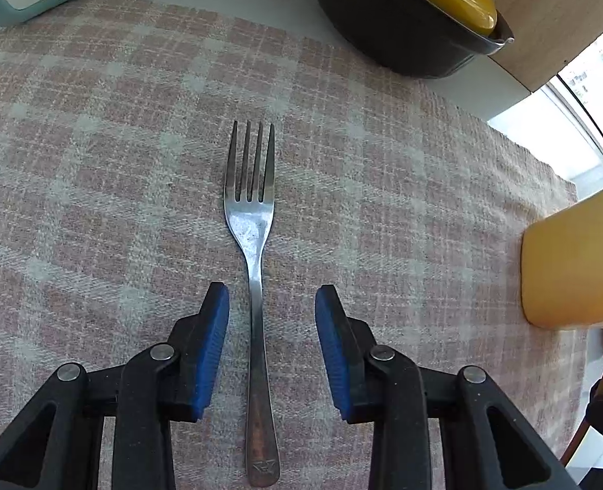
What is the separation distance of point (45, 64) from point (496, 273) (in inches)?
13.31

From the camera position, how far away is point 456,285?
190 mm

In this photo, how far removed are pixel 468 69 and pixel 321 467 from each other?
37.3 centimetres

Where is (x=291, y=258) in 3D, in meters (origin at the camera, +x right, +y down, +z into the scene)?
(-0.005, 0.006, 0.151)

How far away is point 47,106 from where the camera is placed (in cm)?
11.6

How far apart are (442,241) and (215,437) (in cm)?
17.2

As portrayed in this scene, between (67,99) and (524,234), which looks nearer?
(67,99)

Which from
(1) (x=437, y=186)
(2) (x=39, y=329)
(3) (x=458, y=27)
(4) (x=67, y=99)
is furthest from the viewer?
(1) (x=437, y=186)

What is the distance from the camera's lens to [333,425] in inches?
5.61

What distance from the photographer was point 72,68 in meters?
0.123

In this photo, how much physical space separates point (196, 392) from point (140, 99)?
14.4 centimetres

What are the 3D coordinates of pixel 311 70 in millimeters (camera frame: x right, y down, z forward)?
(9, -112, 181)

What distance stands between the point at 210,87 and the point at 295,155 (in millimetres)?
61

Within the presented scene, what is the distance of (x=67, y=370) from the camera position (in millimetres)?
64

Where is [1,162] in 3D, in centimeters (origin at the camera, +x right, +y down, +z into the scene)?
(-15.2, -3.8, 10.2)

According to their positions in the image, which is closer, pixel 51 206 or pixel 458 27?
pixel 51 206

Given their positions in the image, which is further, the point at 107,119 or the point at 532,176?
the point at 532,176

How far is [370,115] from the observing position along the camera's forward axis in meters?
0.191

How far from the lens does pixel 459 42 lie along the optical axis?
15.8cm

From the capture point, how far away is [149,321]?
12.2 centimetres

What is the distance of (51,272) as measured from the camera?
10.7 centimetres

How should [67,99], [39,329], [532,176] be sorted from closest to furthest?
[39,329]
[67,99]
[532,176]

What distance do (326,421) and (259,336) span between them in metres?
0.058
